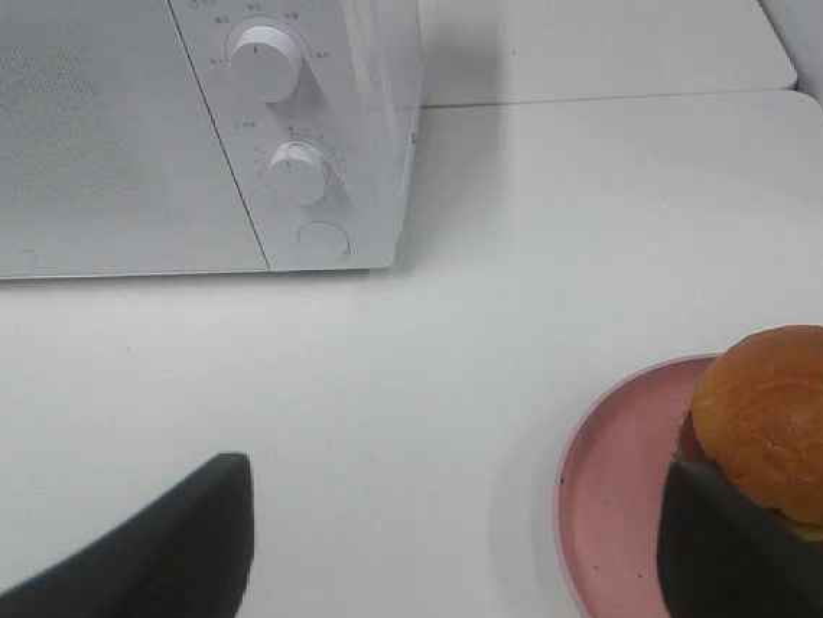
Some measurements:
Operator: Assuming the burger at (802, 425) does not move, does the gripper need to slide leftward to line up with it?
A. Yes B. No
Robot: B. No
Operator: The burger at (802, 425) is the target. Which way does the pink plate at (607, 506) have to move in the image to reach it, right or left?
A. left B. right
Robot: B. right
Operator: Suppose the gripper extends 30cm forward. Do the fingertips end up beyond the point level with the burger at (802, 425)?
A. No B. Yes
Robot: B. Yes
